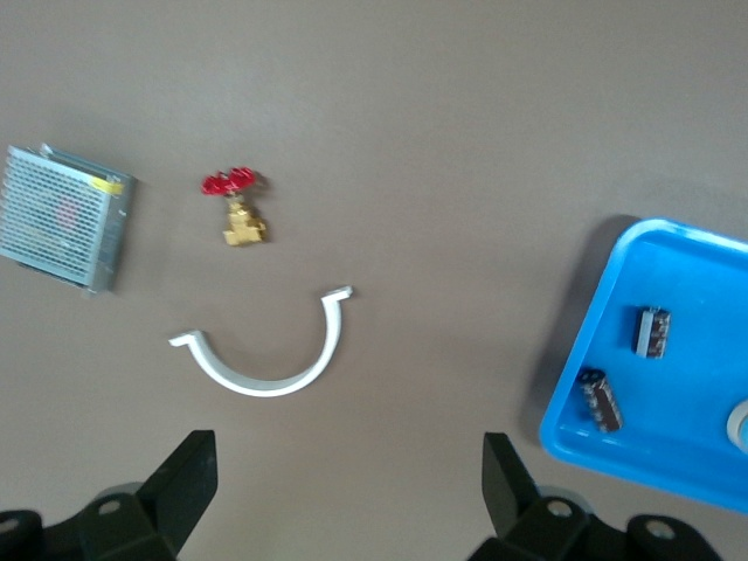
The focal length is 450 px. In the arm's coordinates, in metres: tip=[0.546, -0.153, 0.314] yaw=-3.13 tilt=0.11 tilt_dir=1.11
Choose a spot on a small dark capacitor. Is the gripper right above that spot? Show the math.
Small dark capacitor: at (652, 326)
Where the gripper would land: (382, 289)
Error right in the image: about 0.265 m
Error up in the image: about -0.034 m
Image right, in the arm's axes = (cos(yaw), sin(yaw)) = (cos(-3.13), sin(-3.13)) = (-1.000, -0.012)
Image up, in the arm's axes = (-sin(yaw), cos(yaw)) = (0.012, -1.000)
Move = error right * image right + error up * image up = 0.265 * (-1.000, -0.012) + (-0.034) * (0.012, -1.000) = (-0.265, 0.031) m
Target = tip + move = (0.546, -0.153) + (-0.265, 0.031) = (0.281, -0.122) m
Distance to move = sqrt((-0.265)^2 + 0.031^2) = 0.267 m
Lined up (within 0.02 m)? 0.267 >= 0.02, so no
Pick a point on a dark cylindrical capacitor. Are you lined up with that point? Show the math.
Dark cylindrical capacitor: at (593, 380)
Where the gripper would land: (382, 289)
Error right in the image: about 0.215 m
Error up in the image: about -0.092 m
Image right, in the arm's axes = (cos(yaw), sin(yaw)) = (cos(-3.13), sin(-3.13)) = (-1.000, -0.012)
Image up, in the arm's axes = (-sin(yaw), cos(yaw)) = (0.012, -1.000)
Move = error right * image right + error up * image up = 0.215 * (-1.000, -0.012) + (-0.092) * (0.012, -1.000) = (-0.216, 0.089) m
Target = tip + move = (0.546, -0.153) + (-0.216, 0.089) = (0.330, -0.064) m
Distance to move = sqrt((-0.216)^2 + 0.089^2) = 0.234 m
Lined up (within 0.02 m)? 0.234 >= 0.02, so no
